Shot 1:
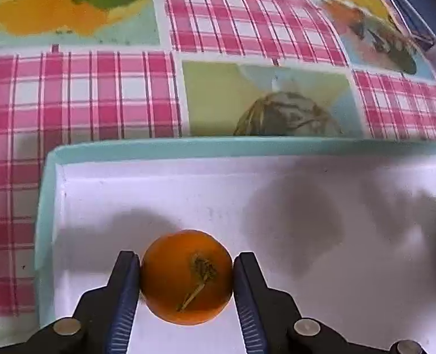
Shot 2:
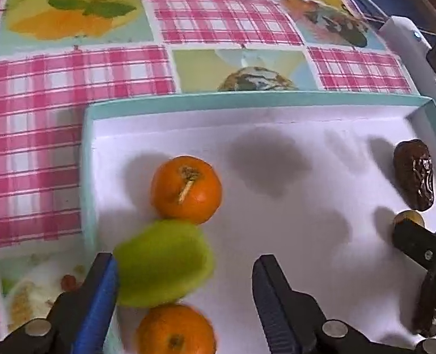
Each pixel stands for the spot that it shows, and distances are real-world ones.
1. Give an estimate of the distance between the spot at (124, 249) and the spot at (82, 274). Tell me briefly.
About 0.041 metres.
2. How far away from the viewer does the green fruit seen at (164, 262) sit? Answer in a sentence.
The depth is 0.145 metres.
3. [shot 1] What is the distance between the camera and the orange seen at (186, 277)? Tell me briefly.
Roughly 0.107 metres from the viewpoint.
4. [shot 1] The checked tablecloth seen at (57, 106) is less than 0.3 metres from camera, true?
yep
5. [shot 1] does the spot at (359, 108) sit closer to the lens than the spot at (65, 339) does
nope
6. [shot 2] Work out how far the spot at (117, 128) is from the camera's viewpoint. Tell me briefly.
Estimated at 0.193 metres.
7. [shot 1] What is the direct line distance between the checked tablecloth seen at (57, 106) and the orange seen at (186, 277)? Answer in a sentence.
They're about 0.102 metres apart.
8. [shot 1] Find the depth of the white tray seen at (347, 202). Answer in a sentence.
It's 0.189 metres away.
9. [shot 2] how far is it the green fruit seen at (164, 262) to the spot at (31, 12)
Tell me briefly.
Roughly 0.217 metres.
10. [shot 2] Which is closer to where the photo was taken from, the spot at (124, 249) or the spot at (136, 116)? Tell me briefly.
Looks like the spot at (124, 249).
